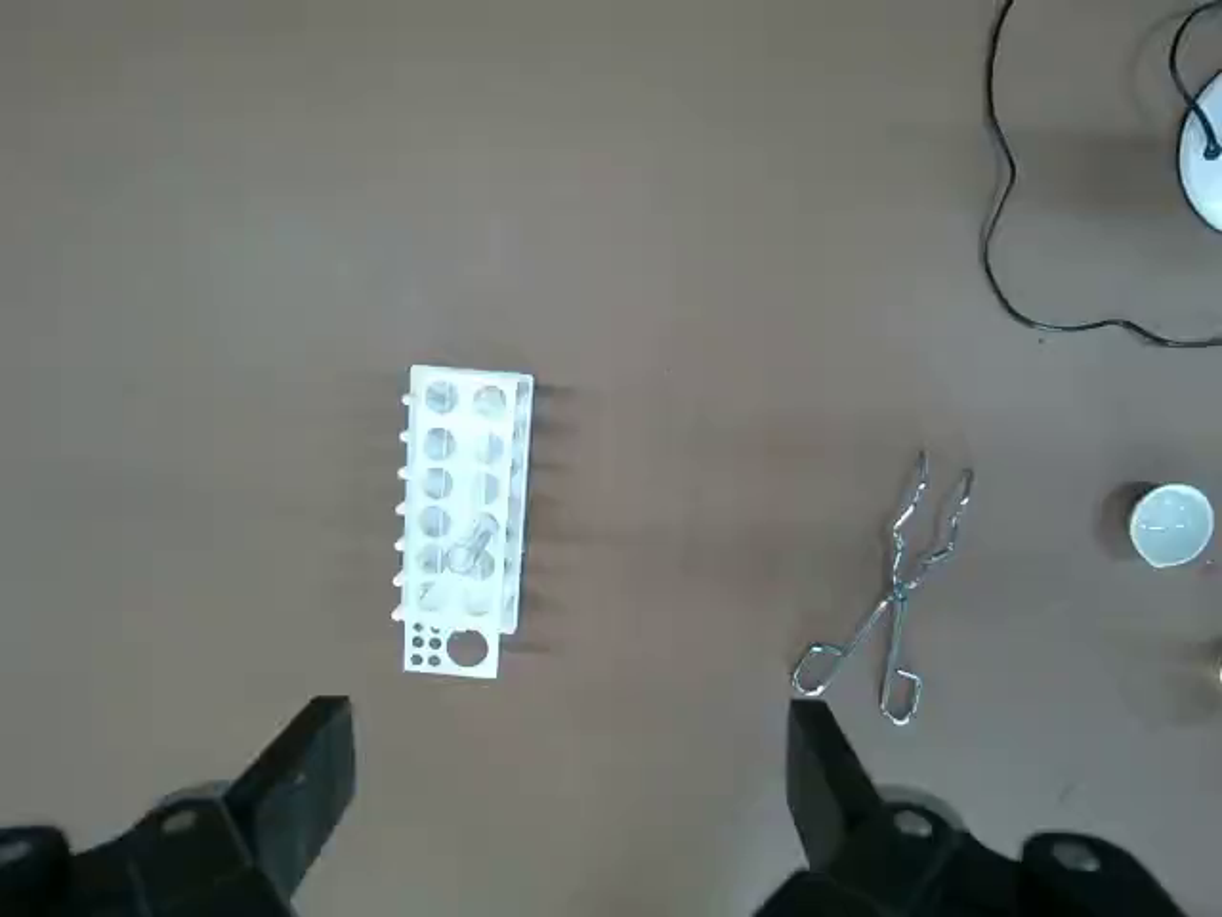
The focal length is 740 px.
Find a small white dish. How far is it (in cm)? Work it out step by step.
Pixel: (1173, 516)
Endpoints: (1171, 484), (1171, 566)
Size in the image = 566 - 484 = 82 px
Actual size ≈ 6.7 cm
Distance = focal length · actual size / size in the image = 740 · 6.7 / 82 = 60.5 cm
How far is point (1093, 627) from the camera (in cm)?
62.7
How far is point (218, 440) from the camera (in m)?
0.620
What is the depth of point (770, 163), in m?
0.576
